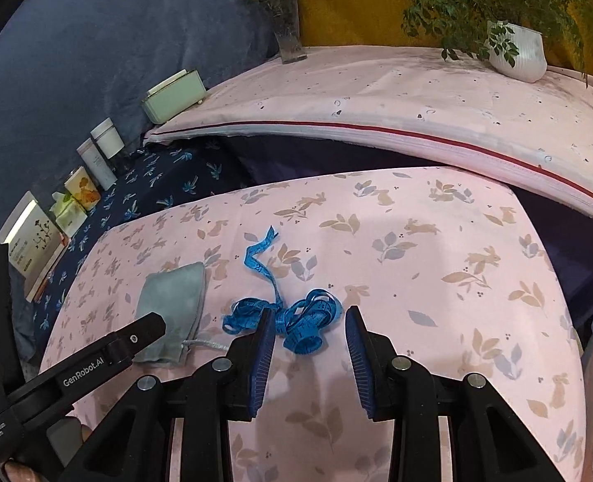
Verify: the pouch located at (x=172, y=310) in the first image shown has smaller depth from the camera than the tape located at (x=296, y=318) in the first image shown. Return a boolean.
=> False
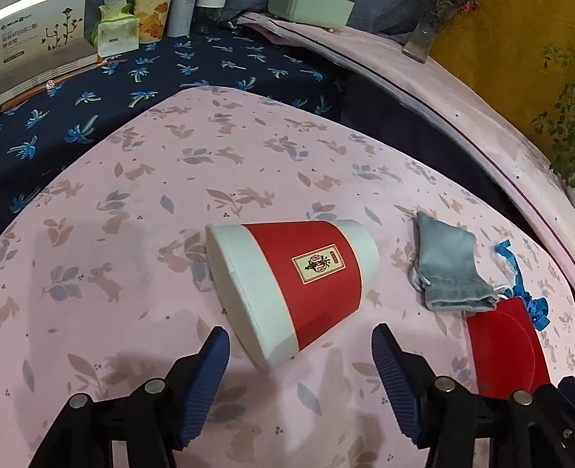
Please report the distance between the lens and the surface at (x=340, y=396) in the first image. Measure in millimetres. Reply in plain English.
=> About 127 mm from the camera.
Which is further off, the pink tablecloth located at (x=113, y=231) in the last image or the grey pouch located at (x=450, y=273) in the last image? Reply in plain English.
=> It would be the grey pouch.
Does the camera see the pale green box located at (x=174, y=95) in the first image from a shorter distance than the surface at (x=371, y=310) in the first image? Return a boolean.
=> False
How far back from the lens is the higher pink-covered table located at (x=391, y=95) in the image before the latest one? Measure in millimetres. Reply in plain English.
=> Somewhere near 289 mm.
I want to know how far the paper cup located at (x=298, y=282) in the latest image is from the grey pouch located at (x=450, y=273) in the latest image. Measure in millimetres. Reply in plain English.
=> They're about 144 mm apart.
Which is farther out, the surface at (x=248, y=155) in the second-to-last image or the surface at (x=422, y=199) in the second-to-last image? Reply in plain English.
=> The surface at (x=248, y=155) in the second-to-last image is deeper.
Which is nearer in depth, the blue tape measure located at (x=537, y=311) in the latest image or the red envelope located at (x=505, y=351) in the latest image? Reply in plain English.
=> Going with the red envelope.
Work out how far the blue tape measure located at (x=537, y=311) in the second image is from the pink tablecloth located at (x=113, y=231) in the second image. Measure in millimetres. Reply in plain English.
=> Just about 386 mm.
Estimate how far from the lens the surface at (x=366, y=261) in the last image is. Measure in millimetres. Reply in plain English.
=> 155 mm.
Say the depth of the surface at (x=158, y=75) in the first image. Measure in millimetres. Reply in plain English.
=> It's about 649 mm away.
